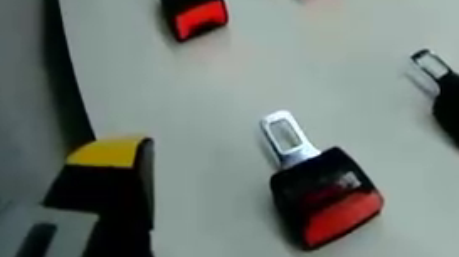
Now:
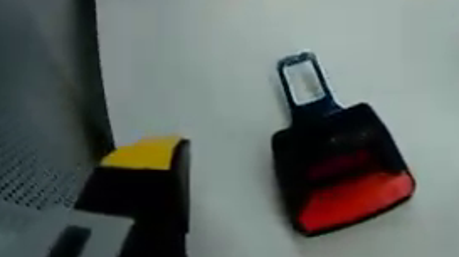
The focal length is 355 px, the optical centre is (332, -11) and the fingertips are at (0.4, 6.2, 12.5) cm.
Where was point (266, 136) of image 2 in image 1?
[264, 181]
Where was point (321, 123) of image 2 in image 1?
[306, 164]
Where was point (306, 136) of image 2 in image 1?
[298, 174]
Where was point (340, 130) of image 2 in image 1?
[322, 166]
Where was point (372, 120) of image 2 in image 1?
[344, 157]
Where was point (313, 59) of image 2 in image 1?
[289, 117]
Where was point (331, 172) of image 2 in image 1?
[321, 197]
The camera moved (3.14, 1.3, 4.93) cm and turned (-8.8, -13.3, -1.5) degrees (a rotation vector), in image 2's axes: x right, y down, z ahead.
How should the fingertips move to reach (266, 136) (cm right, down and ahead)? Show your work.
Match in image 1: (264, 181)
Lens distortion: too large to triangulate
Depth by eye ≈ 16.0 cm
Right of the camera ≈ -3.2 cm
Down from the camera ≈ 7.2 cm
Offset = (right, down, depth) − fingertips = (-3.2, 7.2, 16.0) − (0.4, 6.2, 12.5) = (-3.6, 1.0, 3.5) cm
Between the fingers? no
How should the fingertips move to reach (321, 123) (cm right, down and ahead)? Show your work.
Match in image 1: (306, 164)
Lens distortion: large, but it mostly cancels out here
Without the rotation = (306, 164) rotated by (8.8, 13.3, 1.5) degrees = (384, 102)
Shift in x = 384 − 321 = 63 px
Pixels from centre = 384 − 332 = 52 px
Depth = (focal length × move right − pixels from centre × move ahead) ÷ shift = (355 × 3.14 − 52 × 4.93) ÷ 63 = (1114.7 − 256.36) ÷ 63 = 858.34 ÷ 63 = 13.6 cm
Right of the camera ≈ -0.4 cm
Down from the camera ≈ 5.4 cm
Offset = (right, down, depth) − fingertips = (-0.4, 5.4, 13.6) − (0.4, 6.2, 12.5) = (-0.8, -0.8, 1.1) cm
Between the fingers? maybe
